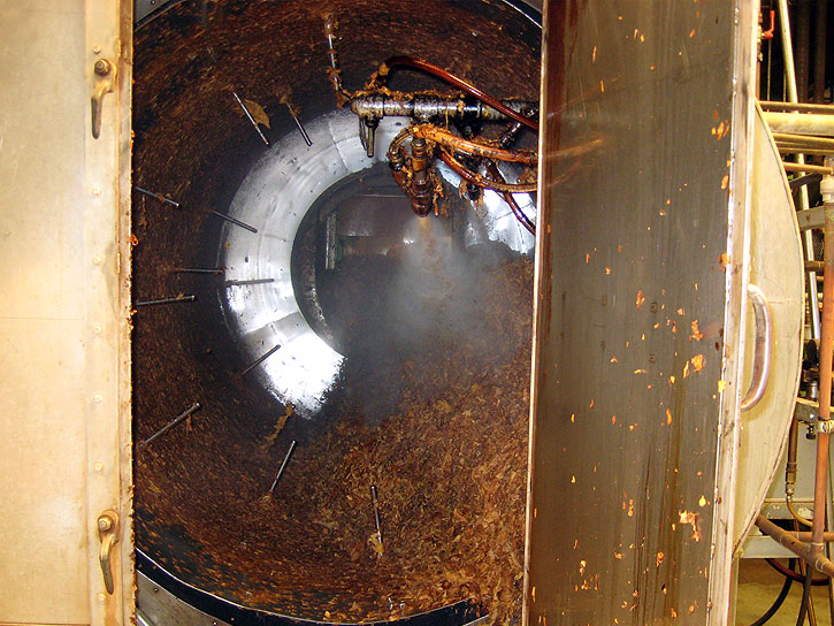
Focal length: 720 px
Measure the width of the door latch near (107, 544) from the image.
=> 3.6 centimeters or so.
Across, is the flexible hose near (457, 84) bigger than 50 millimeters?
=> no
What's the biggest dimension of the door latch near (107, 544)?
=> Somewhere around 17.7 centimeters.
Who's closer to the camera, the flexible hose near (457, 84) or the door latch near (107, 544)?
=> Closer: the door latch
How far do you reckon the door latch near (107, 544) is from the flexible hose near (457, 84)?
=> ~138.6 centimeters
